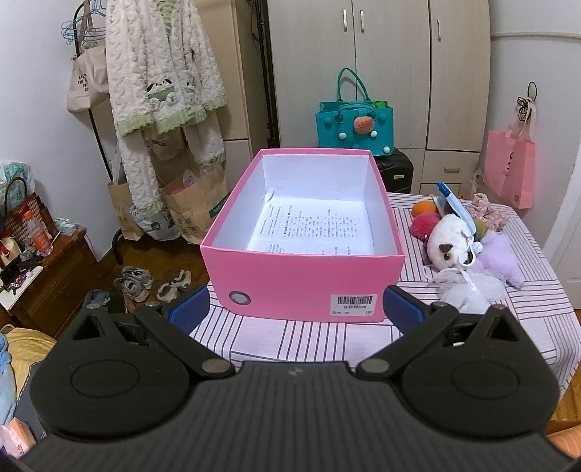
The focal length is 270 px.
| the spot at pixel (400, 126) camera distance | 111.3 centimeters. |
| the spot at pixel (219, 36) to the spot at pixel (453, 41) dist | 106.6 centimeters. |
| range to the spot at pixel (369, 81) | 101.2 centimeters. |
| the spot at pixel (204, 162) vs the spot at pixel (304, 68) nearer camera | The spot at pixel (304, 68). |
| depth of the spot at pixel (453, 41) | 84.3 centimeters. |
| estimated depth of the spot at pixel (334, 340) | 28.5 centimeters. |
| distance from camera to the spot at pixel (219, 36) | 99.7 centimeters. |
